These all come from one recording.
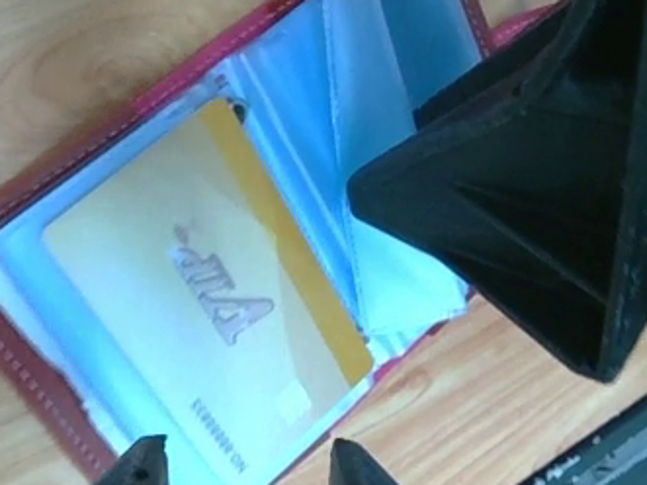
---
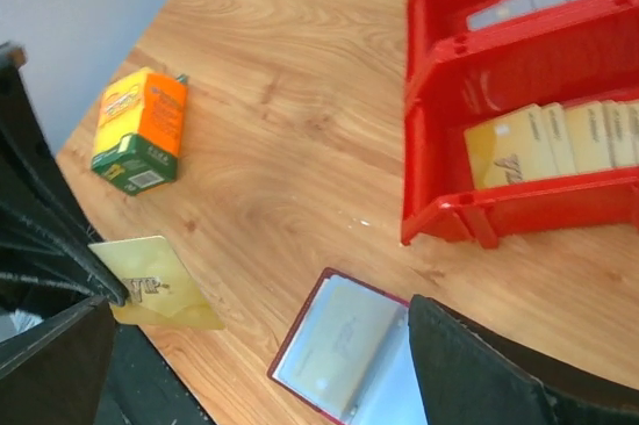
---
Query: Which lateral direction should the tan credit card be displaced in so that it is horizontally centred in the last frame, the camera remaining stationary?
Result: left
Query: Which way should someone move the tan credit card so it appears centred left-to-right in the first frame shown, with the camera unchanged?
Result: right
